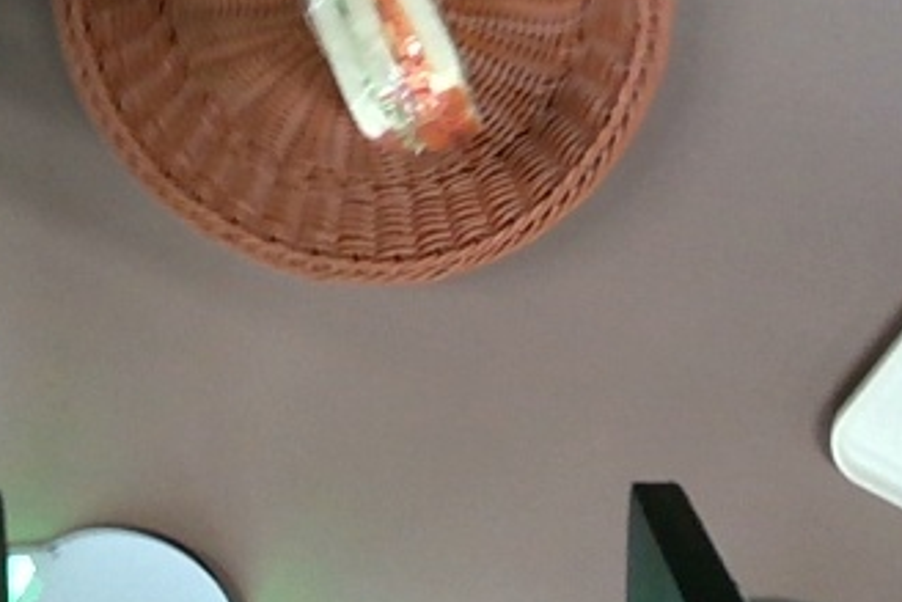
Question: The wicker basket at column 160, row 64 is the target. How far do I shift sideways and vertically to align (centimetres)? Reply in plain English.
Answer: Translate 13.8 cm left and 2.9 cm up.

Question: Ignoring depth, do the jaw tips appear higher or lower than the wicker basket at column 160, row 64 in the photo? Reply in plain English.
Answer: The jaw tips are lower in the photo.

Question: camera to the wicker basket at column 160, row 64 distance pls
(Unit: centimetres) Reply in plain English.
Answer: It's 55.1 cm away.

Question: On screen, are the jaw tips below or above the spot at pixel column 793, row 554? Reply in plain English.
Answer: The jaw tips appear above the spot at pixel column 793, row 554 in the picture.

